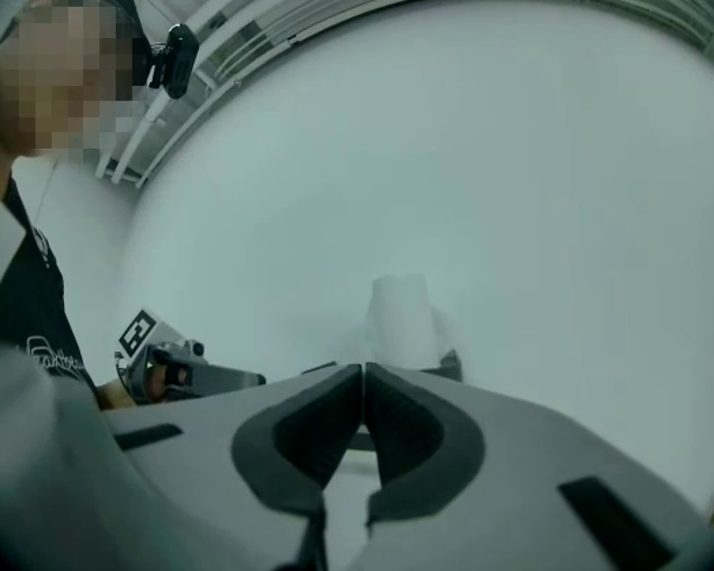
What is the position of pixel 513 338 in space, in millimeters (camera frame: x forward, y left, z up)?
(215, -191, -70)

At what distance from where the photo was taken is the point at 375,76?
1.330 ft

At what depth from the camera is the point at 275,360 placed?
13.61 inches

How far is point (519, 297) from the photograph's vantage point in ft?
0.72

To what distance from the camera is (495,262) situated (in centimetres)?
23.8

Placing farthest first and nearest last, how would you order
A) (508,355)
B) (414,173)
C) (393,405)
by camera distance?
(414,173)
(508,355)
(393,405)

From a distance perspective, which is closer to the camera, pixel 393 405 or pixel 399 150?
pixel 393 405

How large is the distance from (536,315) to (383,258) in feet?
0.73

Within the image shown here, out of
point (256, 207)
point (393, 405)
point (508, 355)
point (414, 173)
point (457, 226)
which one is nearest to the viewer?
point (393, 405)

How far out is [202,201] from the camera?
60.6 centimetres

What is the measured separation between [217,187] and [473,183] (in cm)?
74.5

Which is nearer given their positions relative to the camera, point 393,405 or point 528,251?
point 393,405

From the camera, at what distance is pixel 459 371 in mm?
166

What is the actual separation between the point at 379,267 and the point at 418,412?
0.804 ft

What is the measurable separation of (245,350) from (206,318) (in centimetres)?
17.9

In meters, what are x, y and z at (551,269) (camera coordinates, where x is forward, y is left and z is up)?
(0.206, -0.252, 0.016)

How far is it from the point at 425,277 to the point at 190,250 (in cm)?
70.9

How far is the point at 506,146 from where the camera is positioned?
9.82 inches

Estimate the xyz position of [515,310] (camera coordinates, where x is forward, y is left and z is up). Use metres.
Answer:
(0.219, -0.198, -0.035)

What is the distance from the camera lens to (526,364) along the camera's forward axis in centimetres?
20.3

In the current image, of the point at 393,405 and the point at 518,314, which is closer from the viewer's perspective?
the point at 393,405

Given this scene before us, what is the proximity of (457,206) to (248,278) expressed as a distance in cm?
41.6

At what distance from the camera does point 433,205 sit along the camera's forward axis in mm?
285
